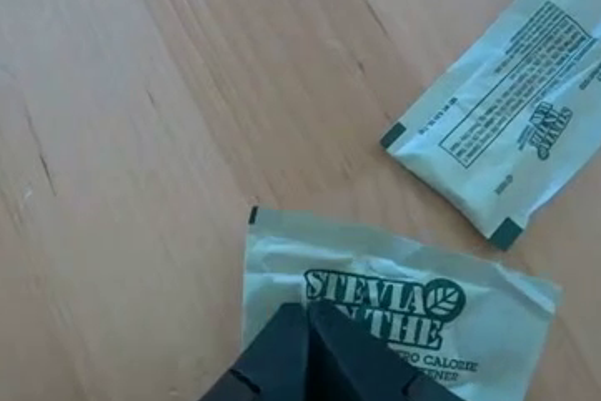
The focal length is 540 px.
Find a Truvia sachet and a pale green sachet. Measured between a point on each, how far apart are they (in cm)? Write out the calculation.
Truvia sachet: pixel (535, 97), depth ≈ 11.5 cm
Pale green sachet: pixel (456, 311), depth ≈ 10.7 cm
Difference across the image ≈ 4.9 cm
Depth difference = 11.5 − 10.7 = 0.8 cm
Straight-line distance = √(difference across the image² + depth difference²) = √(4.9² + 0.8²) = 5.0 cm
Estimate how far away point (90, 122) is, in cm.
11.9
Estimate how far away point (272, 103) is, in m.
0.119
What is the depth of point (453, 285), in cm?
10.8
